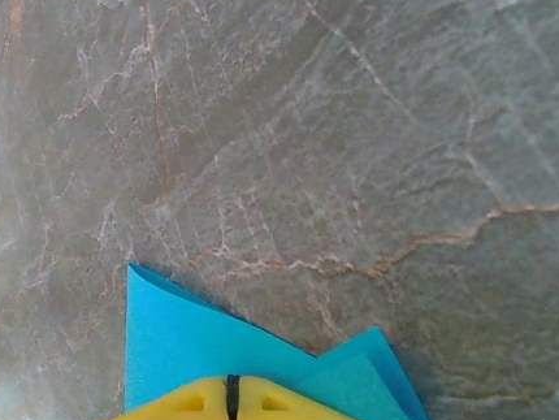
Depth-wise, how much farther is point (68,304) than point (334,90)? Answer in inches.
3.3 in
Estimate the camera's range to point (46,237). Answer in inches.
6.5 in
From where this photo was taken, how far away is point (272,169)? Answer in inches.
3.4 in
